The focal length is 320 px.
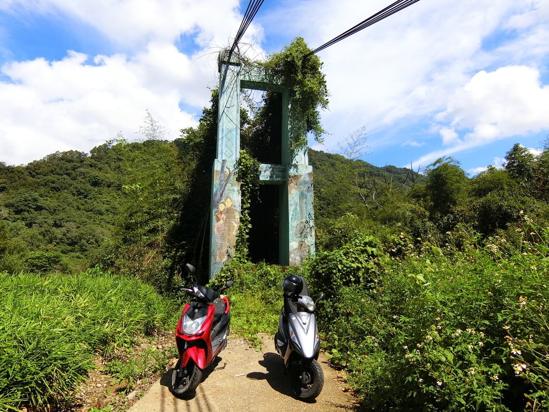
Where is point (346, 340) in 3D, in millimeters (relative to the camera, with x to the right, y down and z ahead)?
(919, 1719, 4167)

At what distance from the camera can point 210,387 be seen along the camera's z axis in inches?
131

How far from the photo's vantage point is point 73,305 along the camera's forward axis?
12.3ft

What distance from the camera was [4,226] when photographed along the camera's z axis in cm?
1575

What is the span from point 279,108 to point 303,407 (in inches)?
378

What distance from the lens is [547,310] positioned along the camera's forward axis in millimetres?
1903

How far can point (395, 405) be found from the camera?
8.26 ft

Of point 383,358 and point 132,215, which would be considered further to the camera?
point 132,215

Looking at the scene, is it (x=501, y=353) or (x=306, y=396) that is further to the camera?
(x=306, y=396)

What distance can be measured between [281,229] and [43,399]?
7178mm

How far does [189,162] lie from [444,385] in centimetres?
1095

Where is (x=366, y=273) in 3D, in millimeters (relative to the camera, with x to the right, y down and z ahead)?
(1462, 1069, 5161)

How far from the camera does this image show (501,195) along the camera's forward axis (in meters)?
12.1

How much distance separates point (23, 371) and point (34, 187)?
1166 inches

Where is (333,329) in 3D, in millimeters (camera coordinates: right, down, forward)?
(814, 1711, 4514)

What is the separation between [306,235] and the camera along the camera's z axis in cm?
877

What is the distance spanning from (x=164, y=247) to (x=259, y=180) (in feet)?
11.1

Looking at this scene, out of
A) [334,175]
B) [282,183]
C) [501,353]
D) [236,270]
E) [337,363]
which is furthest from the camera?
[334,175]

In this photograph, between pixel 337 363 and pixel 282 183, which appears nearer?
pixel 337 363

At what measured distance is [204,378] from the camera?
350 cm

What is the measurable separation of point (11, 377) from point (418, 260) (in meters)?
4.20

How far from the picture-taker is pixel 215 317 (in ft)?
12.0

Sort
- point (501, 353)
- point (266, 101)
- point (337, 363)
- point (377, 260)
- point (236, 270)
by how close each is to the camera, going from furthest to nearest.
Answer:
point (266, 101), point (236, 270), point (377, 260), point (337, 363), point (501, 353)
